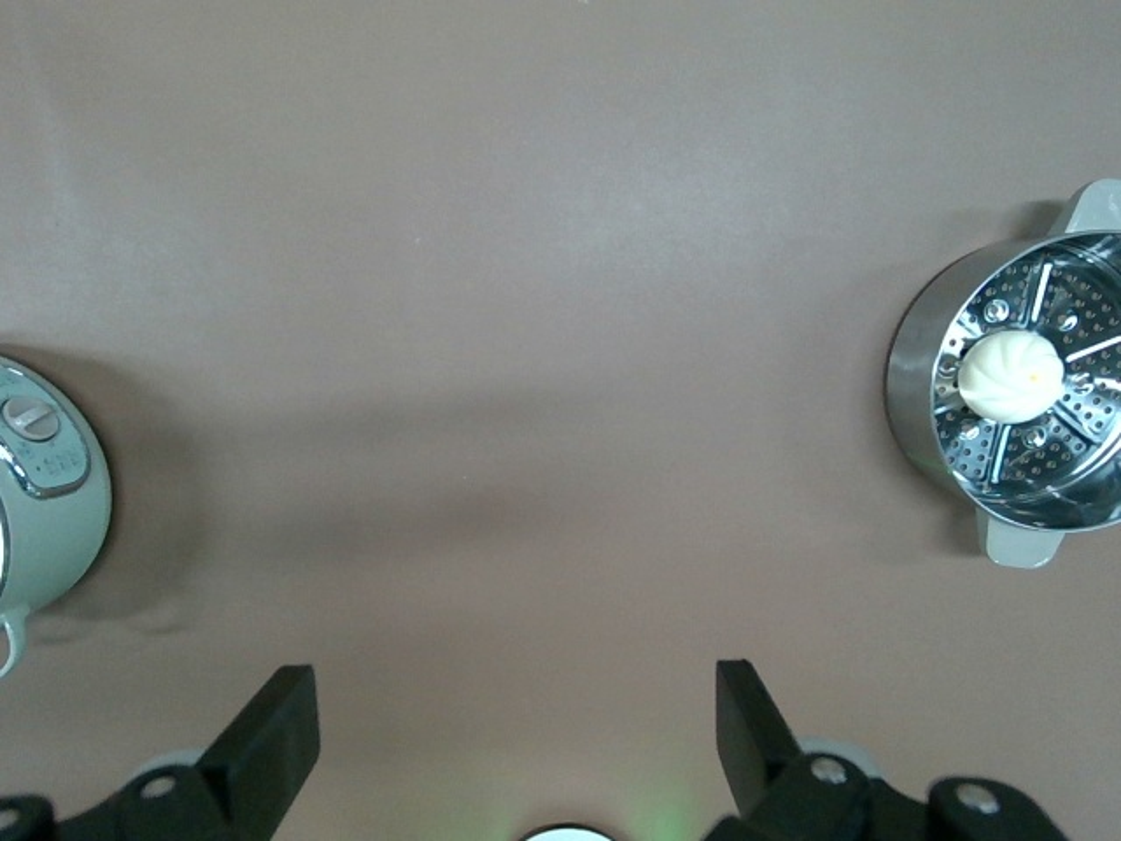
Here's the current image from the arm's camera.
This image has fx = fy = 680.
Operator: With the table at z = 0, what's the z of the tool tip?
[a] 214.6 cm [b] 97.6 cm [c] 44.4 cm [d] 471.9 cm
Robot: [c] 44.4 cm
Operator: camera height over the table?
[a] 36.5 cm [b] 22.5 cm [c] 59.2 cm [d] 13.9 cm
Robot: [c] 59.2 cm
